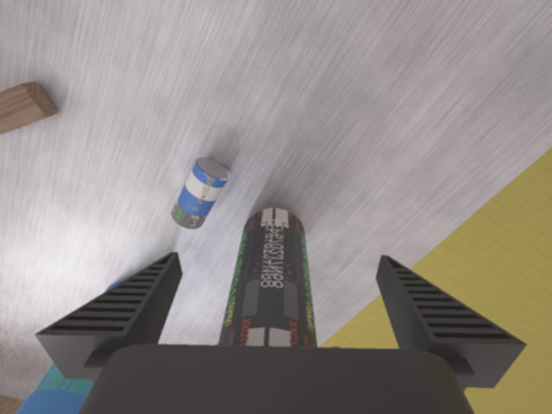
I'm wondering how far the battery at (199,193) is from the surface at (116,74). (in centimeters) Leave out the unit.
9.3
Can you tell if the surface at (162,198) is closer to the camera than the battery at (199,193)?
No
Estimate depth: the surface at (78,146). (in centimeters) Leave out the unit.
20.6
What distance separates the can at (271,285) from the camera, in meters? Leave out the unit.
0.152
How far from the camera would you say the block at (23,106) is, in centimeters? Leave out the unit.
18.0
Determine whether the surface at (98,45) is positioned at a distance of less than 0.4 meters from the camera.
Yes
